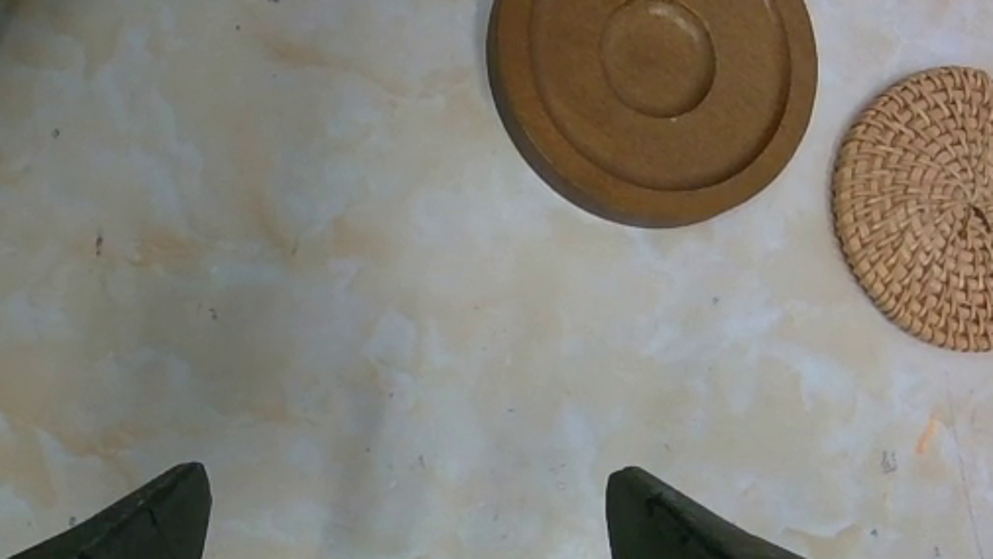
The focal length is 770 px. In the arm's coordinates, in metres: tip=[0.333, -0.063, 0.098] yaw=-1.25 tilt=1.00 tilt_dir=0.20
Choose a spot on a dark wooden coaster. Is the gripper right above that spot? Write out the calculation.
Dark wooden coaster: at (653, 63)
Going straight down, the gripper lands at: (363, 485)
Offset right in the picture: about 0.093 m
Offset up in the picture: about 0.134 m
Picture right, in the arm's axes = (cos(yaw), sin(yaw)) = (cos(-1.25), sin(-1.25)) = (0.315, -0.949)
Picture up, in the arm's axes = (-sin(yaw), cos(yaw)) = (0.949, 0.315)
Move = offset right * picture right + offset up * picture up = 0.093 * (0.315, -0.949) + 0.134 * (0.949, 0.315) = (0.156, -0.046) m
Goal = tip + move = (0.333, -0.063) + (0.156, -0.046) = (0.489, -0.109) m
Length of the move = sqrt(0.156^2 + (-0.046)^2) = 0.163 m
Lined up (within 0.02 m)? 0.163 >= 0.02, so no
